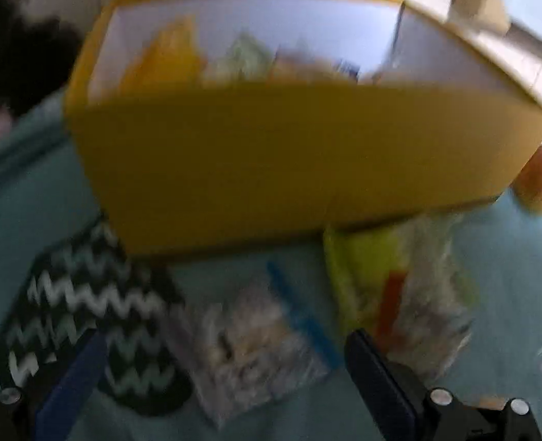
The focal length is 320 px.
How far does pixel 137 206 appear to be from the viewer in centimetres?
13.2

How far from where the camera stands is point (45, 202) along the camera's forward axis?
20.0cm

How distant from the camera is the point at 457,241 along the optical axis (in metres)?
0.228

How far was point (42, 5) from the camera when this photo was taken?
229mm

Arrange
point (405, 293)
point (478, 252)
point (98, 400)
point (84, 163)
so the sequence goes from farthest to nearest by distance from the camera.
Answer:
1. point (478, 252)
2. point (405, 293)
3. point (98, 400)
4. point (84, 163)

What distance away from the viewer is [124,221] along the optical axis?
13.7 centimetres

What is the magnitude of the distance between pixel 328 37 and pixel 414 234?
0.235 m

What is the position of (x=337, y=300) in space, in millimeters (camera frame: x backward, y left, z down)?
(-177, -40, 45)

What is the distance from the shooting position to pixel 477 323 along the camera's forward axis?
0.613 feet

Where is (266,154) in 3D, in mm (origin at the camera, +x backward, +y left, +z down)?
(-128, 2, -27)

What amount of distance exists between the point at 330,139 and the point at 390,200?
74 mm

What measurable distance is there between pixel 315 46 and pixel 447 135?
0.740ft

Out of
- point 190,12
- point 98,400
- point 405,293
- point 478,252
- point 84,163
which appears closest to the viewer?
point 84,163

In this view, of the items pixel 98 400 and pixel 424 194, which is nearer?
pixel 98 400

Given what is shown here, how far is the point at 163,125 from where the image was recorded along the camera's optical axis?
10.2 centimetres

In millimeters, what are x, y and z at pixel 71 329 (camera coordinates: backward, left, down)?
(-148, 113, 62)

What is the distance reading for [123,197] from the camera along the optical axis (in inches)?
4.89

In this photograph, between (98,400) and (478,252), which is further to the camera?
(478,252)

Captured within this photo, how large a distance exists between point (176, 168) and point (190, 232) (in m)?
0.047

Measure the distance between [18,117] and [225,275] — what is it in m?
0.299

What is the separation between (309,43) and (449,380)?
33.4 cm

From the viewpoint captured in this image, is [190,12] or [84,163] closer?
[84,163]

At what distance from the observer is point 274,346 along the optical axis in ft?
0.548
